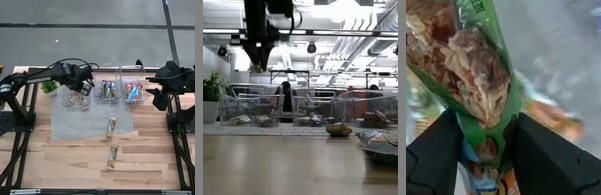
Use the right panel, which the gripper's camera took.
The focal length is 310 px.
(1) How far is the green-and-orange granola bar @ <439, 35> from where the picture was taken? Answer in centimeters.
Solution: 7.8cm
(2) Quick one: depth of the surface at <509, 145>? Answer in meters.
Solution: 0.096m
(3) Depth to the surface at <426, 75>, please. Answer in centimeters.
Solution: 8.3cm
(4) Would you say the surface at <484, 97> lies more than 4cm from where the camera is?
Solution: Yes
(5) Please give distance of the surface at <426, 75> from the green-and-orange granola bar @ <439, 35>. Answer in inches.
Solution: 0.5in
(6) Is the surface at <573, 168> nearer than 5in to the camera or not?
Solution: Yes
